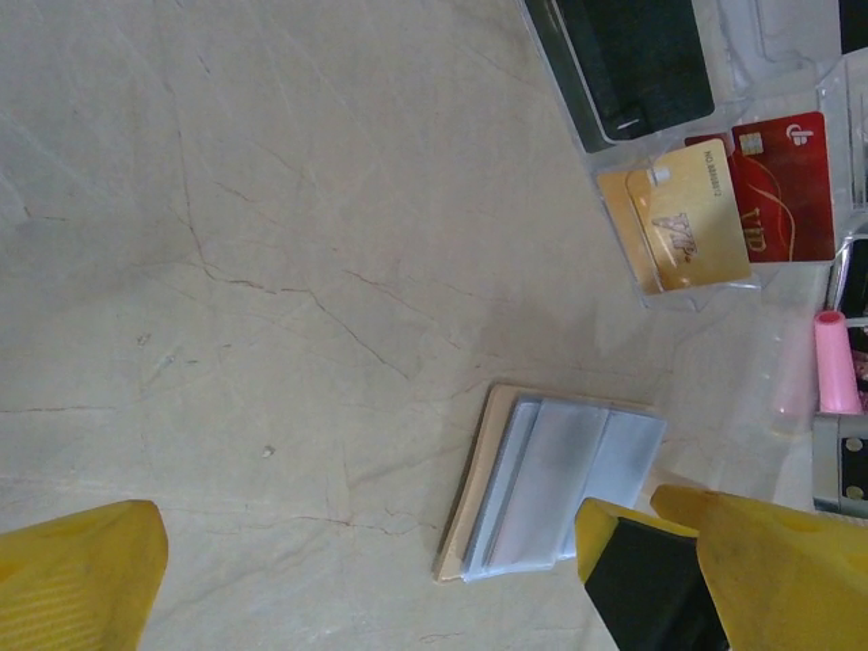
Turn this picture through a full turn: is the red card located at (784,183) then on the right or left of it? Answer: right
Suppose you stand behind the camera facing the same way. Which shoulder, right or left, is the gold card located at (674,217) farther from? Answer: left
